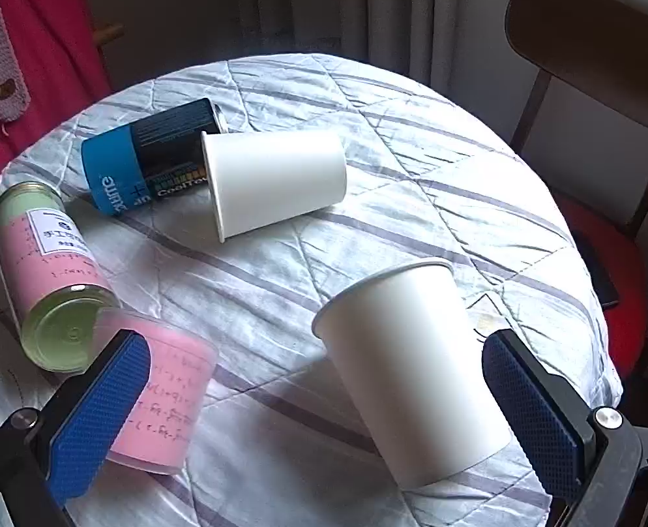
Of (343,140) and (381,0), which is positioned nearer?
(343,140)

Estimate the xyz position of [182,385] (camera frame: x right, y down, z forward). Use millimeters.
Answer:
(-63, 56, 168)

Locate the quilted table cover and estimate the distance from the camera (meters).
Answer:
[256,505], 0.167 meters

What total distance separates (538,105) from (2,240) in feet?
2.738

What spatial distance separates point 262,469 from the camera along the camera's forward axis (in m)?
0.178

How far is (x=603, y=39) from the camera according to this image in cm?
45.4

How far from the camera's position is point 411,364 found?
149mm

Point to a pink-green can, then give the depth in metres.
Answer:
(51, 282), 0.177 metres

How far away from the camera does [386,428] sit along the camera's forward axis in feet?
0.500

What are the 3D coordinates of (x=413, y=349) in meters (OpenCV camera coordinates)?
(0.034, 0.033, 0.150)

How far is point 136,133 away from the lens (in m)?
0.257

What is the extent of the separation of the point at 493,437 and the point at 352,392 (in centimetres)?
6.3

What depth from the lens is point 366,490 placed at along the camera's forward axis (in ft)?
0.556

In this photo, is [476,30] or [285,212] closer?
[285,212]

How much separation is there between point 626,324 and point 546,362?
445mm

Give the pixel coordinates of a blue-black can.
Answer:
(145,159)

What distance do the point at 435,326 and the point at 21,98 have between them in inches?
42.09

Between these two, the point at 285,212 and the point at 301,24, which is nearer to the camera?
the point at 285,212

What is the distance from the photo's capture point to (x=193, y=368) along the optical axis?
175 millimetres

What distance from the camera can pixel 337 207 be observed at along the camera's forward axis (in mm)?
280

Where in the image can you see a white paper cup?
[410, 374]

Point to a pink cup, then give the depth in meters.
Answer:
[166,406], 0.159 meters
